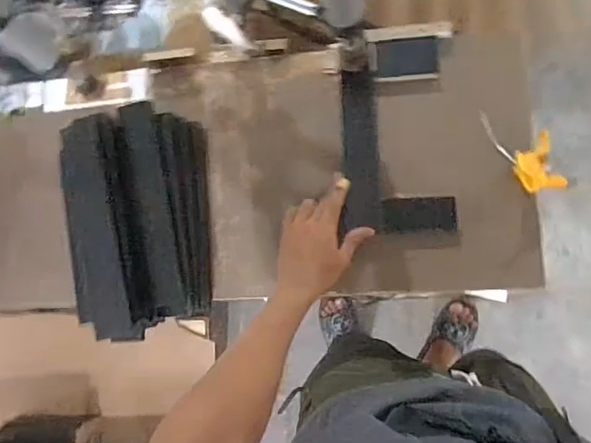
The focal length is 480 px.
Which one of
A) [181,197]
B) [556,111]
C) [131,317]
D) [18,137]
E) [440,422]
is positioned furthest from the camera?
[556,111]

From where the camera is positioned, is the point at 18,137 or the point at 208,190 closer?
the point at 208,190

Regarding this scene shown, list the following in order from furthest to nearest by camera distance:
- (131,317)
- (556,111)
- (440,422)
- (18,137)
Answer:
(556,111), (18,137), (131,317), (440,422)

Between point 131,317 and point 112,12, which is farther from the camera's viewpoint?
point 112,12

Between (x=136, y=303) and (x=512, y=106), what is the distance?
61.5 cm

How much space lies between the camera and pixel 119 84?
828 mm

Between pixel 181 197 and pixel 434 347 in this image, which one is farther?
pixel 434 347

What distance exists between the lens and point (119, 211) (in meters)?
0.640

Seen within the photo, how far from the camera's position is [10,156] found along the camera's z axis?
855mm

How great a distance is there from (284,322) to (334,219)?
0.550 feet

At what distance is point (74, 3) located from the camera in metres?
0.823

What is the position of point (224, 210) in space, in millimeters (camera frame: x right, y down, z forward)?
(-114, -17, 770)

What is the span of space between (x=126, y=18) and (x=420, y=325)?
1181 millimetres

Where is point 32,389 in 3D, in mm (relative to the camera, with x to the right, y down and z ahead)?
(-949, 608, 1739)

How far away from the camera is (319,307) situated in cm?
160.4

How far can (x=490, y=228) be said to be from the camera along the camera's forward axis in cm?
76.8

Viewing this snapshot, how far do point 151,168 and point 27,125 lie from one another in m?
0.336

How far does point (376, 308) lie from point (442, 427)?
107.8 cm

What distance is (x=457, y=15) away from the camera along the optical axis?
1562 millimetres

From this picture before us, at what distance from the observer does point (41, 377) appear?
174.1cm

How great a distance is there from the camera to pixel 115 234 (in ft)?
2.069

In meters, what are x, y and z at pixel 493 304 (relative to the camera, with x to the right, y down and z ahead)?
(0.636, 0.266, 1.546)

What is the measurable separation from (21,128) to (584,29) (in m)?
1.612
